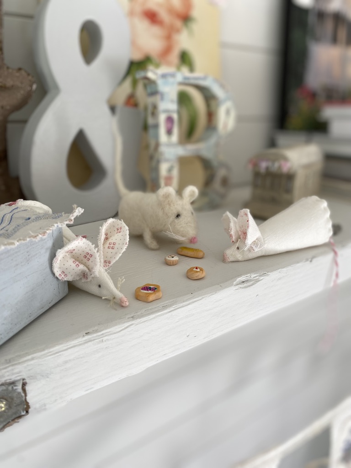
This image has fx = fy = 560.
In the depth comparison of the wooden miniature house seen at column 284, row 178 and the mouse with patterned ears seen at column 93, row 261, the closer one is the mouse with patterned ears.
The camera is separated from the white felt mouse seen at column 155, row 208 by 16.3 inches.
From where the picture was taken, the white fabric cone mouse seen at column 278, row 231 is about 16.8 inches away.
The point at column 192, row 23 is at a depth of 22.4 inches.
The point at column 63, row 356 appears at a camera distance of 13.2 inches.
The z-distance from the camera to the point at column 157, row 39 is 21.5 inches.
